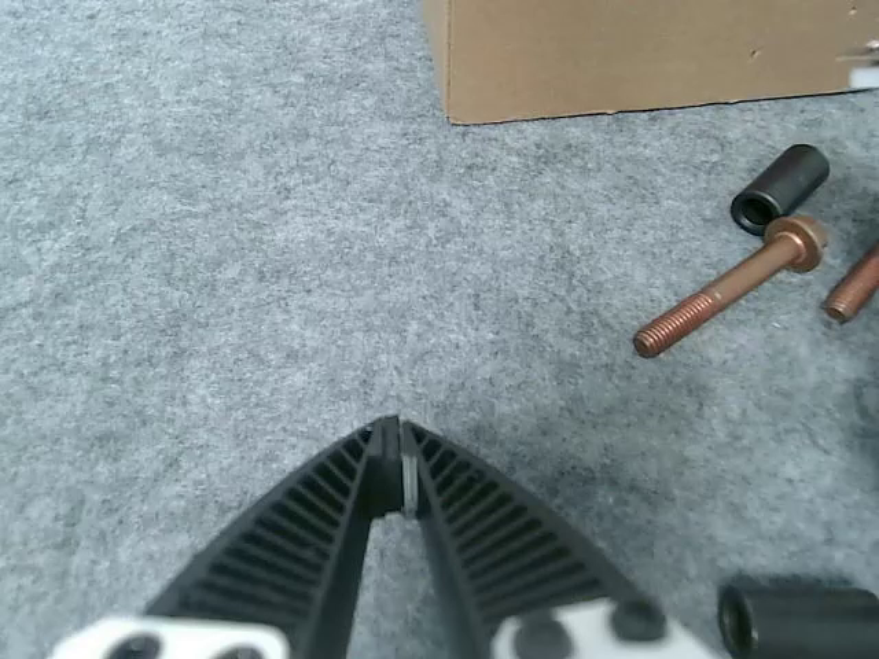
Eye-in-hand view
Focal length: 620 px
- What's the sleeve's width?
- about 1.7cm
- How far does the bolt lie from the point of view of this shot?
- about 20.0cm
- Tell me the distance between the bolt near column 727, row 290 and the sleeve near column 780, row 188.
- about 4.5cm
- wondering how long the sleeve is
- about 3.8cm
